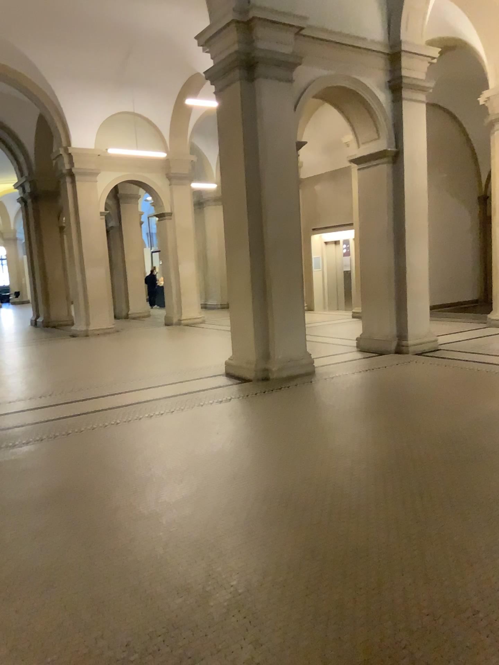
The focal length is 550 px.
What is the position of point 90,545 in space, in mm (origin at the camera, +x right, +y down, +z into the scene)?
(-898, 1258, 3148)

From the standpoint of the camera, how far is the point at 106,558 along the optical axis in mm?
2988

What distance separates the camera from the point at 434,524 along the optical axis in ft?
10.3

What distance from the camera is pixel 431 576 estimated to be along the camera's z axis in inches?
104

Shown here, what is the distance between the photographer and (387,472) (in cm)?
390

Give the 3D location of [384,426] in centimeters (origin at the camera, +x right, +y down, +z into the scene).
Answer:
(120, 89, 485)

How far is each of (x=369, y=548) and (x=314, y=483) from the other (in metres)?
0.90

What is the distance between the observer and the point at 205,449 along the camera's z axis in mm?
4637

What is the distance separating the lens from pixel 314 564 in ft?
9.26

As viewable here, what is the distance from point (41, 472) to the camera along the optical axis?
4.35 meters

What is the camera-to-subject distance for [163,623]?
95.0 inches

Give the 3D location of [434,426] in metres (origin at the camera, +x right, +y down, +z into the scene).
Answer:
(1.59, 0.87, 4.74)

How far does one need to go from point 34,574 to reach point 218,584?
99 cm

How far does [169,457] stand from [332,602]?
7.40 feet

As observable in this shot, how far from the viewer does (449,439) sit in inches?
174

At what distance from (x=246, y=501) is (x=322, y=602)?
3.77 ft
